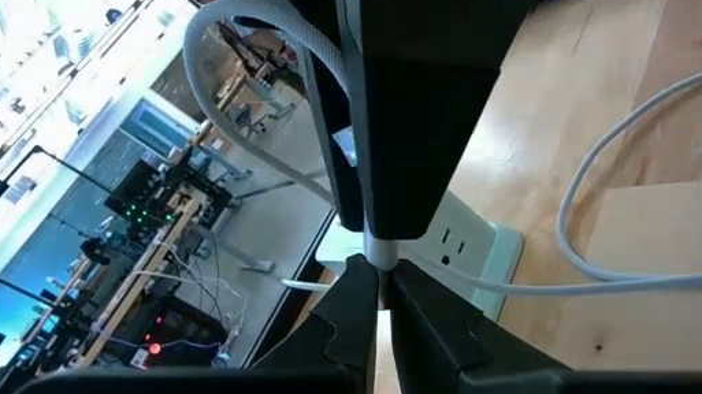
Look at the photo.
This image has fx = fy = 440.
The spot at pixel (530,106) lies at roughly 1.1 feet from the camera.
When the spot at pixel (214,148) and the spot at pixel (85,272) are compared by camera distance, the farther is the spot at pixel (214,148).
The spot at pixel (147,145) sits 14.4 feet from the camera.
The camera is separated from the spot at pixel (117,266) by 11.2 feet.
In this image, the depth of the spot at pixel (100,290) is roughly 10.8 feet.
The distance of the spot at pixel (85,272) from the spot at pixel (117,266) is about 0.8 feet.
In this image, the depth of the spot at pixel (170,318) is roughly 9.4 feet.
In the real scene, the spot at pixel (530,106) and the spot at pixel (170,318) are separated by 9.7 feet, point to point.
